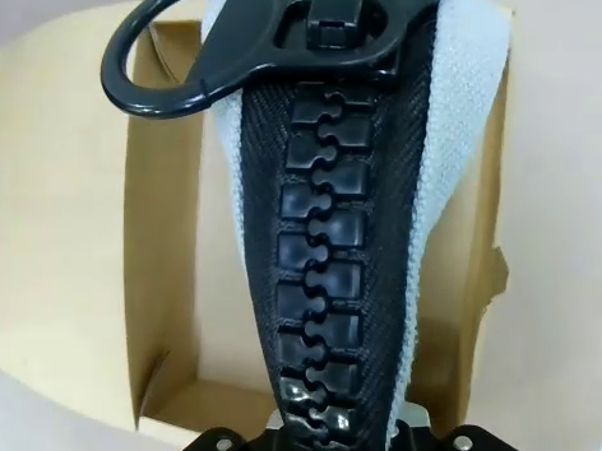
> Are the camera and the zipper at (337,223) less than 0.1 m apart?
Yep
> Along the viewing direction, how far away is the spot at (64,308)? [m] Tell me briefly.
It's about 0.251 m away.
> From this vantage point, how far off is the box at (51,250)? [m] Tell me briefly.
Looks like 0.251 m.
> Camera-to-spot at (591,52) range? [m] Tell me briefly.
The camera is 0.242 m from the spot at (591,52).
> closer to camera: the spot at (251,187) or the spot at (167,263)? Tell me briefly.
Should be the spot at (251,187).
